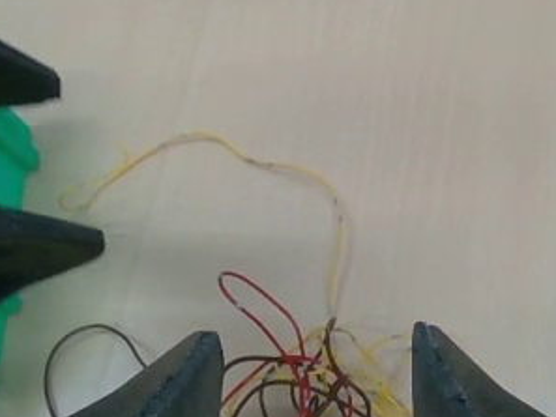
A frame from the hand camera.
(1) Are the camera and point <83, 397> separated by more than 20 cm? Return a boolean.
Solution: True
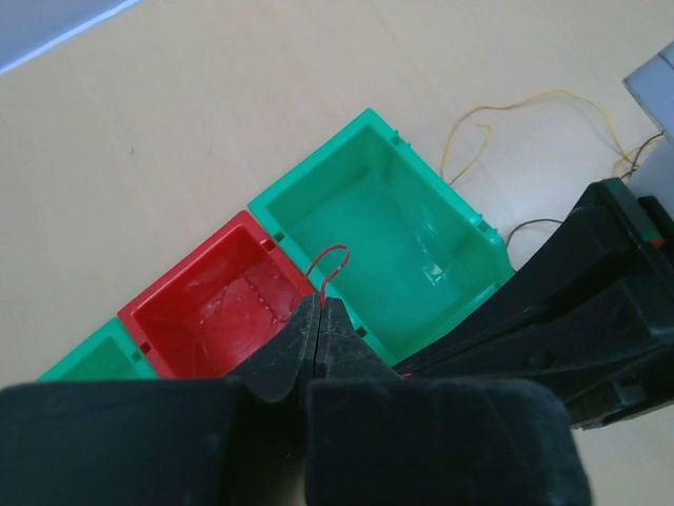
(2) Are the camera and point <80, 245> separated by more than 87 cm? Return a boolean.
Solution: False
